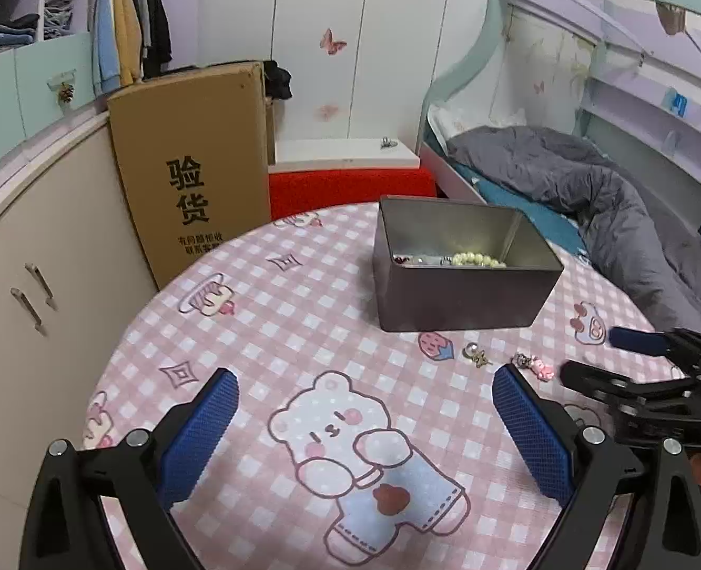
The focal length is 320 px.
The depth of the surface at x=494, y=23 is 1119 mm.
distance from the surface at x=636, y=339 to the surface at x=436, y=109 is roughly 1539 mm
From the viewpoint of this photo, the surface at x=369, y=193 is 1360 mm away.
